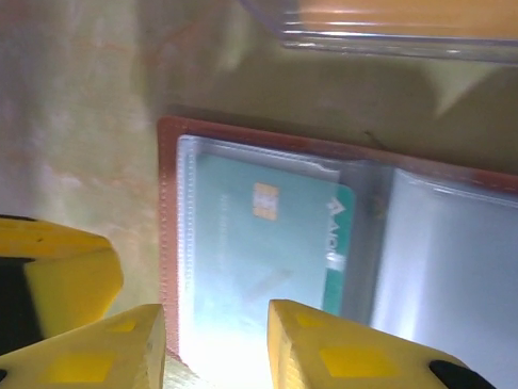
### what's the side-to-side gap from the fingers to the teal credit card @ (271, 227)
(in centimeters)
1.7cm to the right

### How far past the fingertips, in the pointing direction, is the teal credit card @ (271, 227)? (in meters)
0.037m

